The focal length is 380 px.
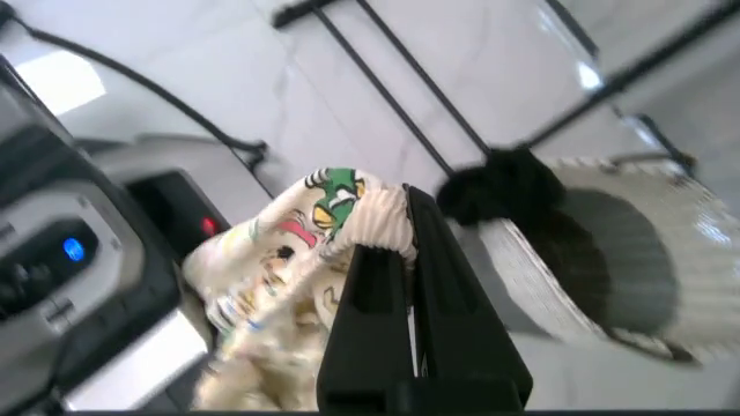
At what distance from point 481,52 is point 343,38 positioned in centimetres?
45.3

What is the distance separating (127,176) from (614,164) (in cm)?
83.6

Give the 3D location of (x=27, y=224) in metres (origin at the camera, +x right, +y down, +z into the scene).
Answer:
(-0.352, 0.016, 0.381)

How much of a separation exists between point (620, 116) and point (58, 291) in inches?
59.15

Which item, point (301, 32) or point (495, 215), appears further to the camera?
point (301, 32)

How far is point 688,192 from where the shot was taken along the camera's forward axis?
2.185 feet

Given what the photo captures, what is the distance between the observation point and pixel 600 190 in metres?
0.74

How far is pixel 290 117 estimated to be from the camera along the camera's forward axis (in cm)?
101.7

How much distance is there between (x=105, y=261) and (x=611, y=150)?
1385mm

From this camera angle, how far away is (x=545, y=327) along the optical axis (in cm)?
67.6

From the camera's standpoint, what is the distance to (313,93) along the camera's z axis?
3.443 ft

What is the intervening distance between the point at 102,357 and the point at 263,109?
762mm

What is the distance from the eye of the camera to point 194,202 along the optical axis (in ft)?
2.19

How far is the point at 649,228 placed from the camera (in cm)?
79.1

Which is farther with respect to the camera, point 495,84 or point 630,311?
point 495,84

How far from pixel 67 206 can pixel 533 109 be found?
3.997ft

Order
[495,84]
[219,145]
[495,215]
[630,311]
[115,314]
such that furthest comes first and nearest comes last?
[495,84], [630,311], [219,145], [495,215], [115,314]

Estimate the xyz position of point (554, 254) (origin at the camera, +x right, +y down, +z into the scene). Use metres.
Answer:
(0.508, 0.123, 1.010)

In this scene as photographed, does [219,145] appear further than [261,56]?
No

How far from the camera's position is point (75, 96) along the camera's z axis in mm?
904

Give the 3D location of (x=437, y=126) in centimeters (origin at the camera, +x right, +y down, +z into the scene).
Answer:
(20.8, -24.6, 110.7)

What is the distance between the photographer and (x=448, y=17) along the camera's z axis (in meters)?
1.22

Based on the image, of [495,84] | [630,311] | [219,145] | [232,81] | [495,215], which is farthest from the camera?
[495,84]
